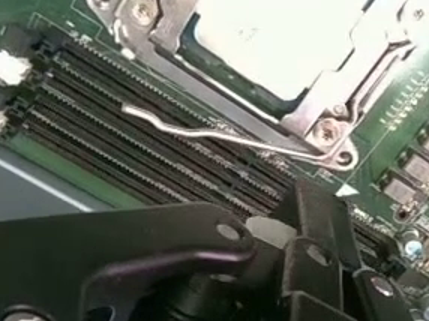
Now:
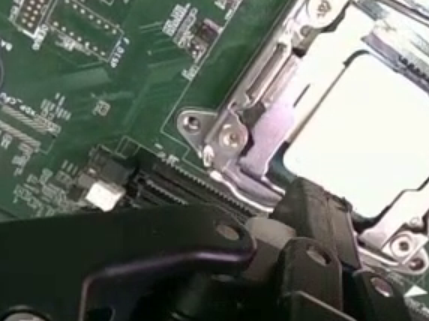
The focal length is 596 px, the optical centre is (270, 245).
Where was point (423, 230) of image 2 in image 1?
[348, 118]
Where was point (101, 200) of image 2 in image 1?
[5, 71]
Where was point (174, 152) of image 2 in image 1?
[87, 31]
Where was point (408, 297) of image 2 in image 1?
[339, 197]
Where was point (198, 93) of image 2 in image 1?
out of view
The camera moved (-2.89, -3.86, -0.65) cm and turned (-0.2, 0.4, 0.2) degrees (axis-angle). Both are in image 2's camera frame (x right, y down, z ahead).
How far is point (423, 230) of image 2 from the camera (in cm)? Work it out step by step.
Match in image 1: (348, 118)
Lens distortion: small
Corrected for the turn = (348, 118) rotated by (0.2, -0.4, -0.2) degrees = (343, 116)
Disparity in y = 116 - 230 = -114 px
Pixels from centre = 116 - 245 = -129 px
Depth = (focal length * move down - pixels from centre * move ahead) / disparity = (596 * (-3.86) - (-129) * (-0.65)) / (-114) = (-2300.56 - 83.85) / (-114) = -2384.41 / (-114) = 20.9 cm
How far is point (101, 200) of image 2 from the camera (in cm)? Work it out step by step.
Match in image 1: (5, 71)
Lens distortion: small
Corrected for the turn = (5, 71) rotated by (0.2, -0.4, -0.2) degrees = (-1, 69)
Disparity in y = 69 - 200 = -131 px
Pixels from centre = 69 - 245 = -176 px
Depth = (focal length * move down - pixels from centre * move ahead) / disparity = (596 * (-3.86) - (-176) * (-0.65)) / (-131) = (-2300.56 - 114.4) / (-131) = -2414.96 / (-131) = 18.4 cm
